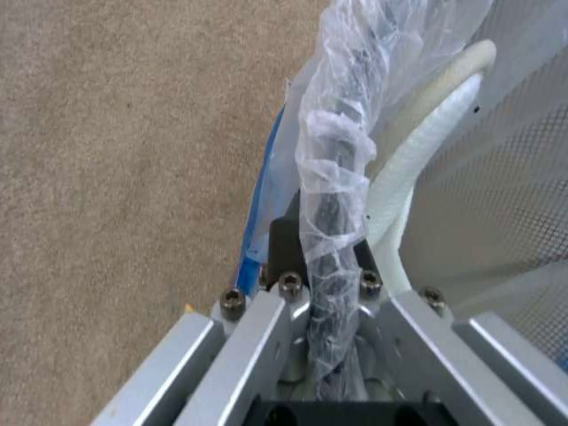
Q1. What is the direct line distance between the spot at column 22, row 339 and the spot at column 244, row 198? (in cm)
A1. 23.5

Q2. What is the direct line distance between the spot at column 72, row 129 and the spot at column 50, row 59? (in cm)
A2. 6.6

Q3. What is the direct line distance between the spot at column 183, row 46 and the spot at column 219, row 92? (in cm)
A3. 6.3

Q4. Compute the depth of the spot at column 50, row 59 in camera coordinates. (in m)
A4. 0.315

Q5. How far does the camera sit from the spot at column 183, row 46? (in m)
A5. 0.360

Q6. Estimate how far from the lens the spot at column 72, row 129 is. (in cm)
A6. 31.0

